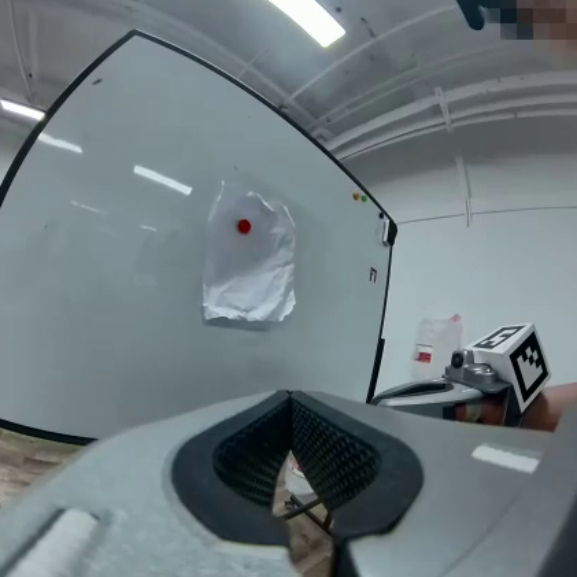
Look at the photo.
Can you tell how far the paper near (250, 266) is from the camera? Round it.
46 cm.
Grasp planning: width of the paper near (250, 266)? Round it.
20 cm.
